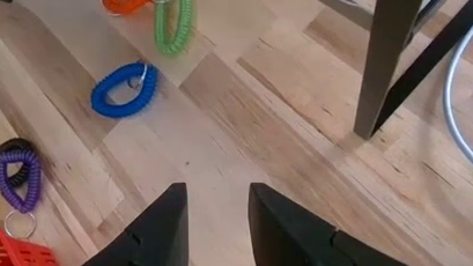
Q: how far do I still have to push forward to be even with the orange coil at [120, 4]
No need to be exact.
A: approximately 244 mm
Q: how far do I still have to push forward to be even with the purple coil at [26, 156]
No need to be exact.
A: approximately 192 mm
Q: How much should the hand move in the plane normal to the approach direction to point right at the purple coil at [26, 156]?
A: left by 148 mm, down by 74 mm
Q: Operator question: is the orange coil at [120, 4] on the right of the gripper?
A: no
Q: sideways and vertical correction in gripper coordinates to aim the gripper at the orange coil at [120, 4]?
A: left by 70 mm, up by 46 mm
